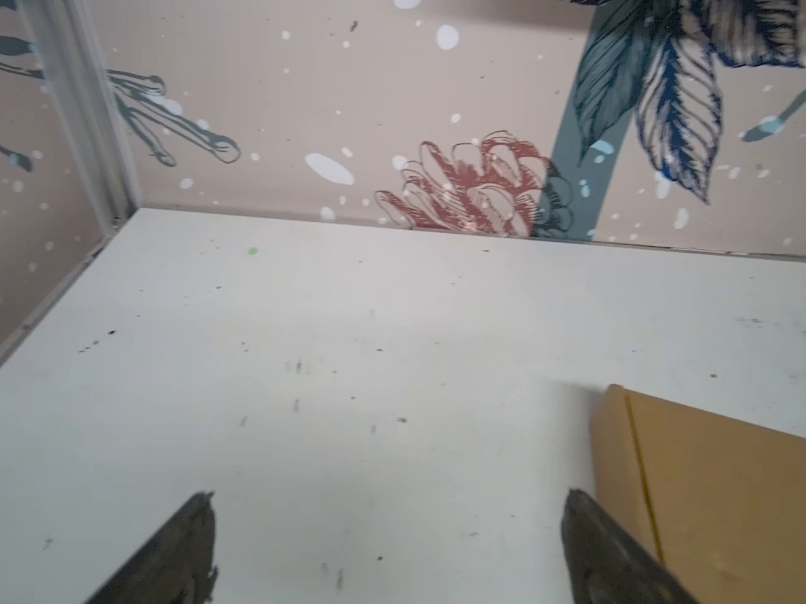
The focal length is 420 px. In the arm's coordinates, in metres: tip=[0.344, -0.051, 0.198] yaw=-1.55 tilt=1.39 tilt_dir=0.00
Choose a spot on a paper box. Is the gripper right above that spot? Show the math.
Paper box: pixel (788, 519)
Spot straight below the gripper: below the image
Offset right in the image ≈ 0.241 m
Offset up in the image ≈ 0.060 m
Image right, in the arm's axes = (cos(yaw), sin(yaw)) = (cos(-1.55), sin(-1.55)) = (0.021, -1.000)
Image up, in the arm's axes = (-sin(yaw), cos(yaw)) = (1.000, 0.021)
Move = offset right * image right + offset up * image up = 0.241 * (0.021, -1.000) + 0.060 * (1.000, 0.021) = (0.065, -0.240) m
New position = tip + move = (0.344, -0.051) + (0.065, -0.240) = (0.409, -0.291) m
Distance to move = sqrt(0.065^2 + (-0.240)^2) = 0.249 m
Lined up (within 0.02 m)? 0.249 >= 0.02, so no
